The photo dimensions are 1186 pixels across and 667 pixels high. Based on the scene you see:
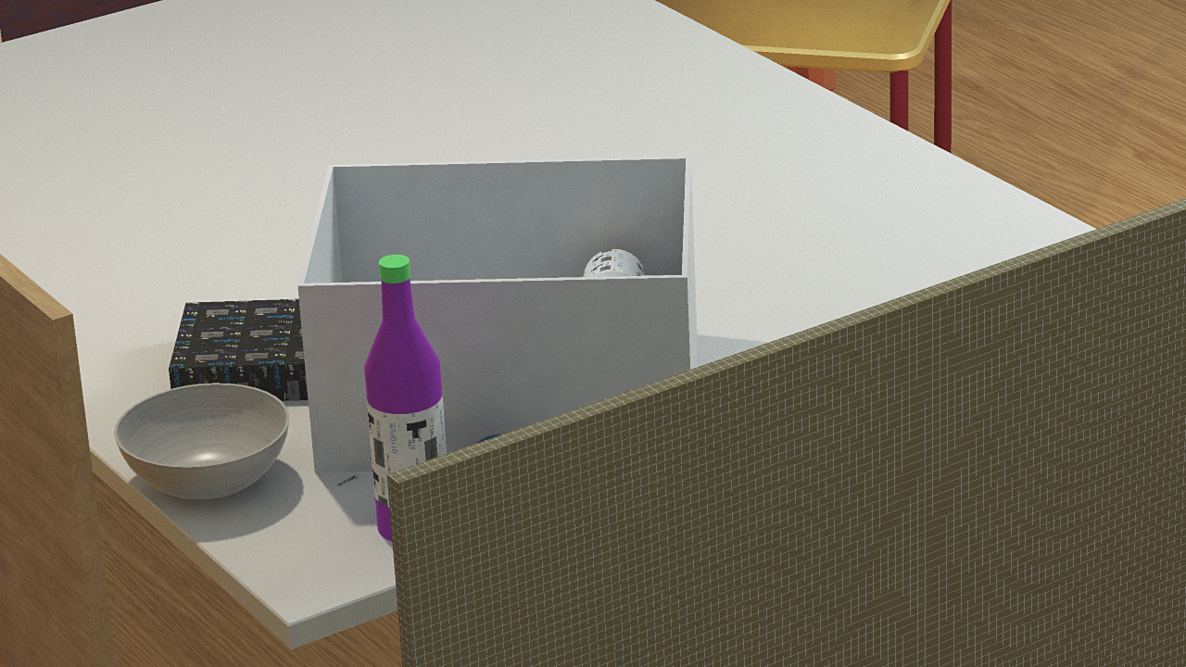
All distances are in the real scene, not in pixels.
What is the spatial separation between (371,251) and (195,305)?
0.714 ft

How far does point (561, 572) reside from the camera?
3.229 m

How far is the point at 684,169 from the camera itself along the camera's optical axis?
12.595 feet

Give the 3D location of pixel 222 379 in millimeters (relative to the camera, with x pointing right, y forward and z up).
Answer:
(-405, 3827, -50)

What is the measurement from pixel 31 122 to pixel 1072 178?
2.062 m

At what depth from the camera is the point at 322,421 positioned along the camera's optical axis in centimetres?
366.4

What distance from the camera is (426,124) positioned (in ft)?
14.753

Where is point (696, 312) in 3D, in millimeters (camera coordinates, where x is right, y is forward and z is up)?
(116, 3920, 23)

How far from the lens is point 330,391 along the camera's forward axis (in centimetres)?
364.8

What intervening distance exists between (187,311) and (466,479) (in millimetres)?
900

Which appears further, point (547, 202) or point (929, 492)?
point (547, 202)

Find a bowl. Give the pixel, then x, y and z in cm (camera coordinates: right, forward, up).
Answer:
[203,438], at (-41.6, 373.4, -11.2)

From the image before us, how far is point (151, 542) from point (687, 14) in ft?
3.939

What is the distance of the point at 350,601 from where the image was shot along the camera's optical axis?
3458 mm

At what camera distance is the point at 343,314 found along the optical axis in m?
3.606

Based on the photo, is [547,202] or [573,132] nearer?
[547,202]

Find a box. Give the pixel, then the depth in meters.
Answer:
(242, 346), 3.859 meters

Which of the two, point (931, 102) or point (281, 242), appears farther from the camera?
point (931, 102)

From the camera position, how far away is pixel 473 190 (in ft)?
12.666
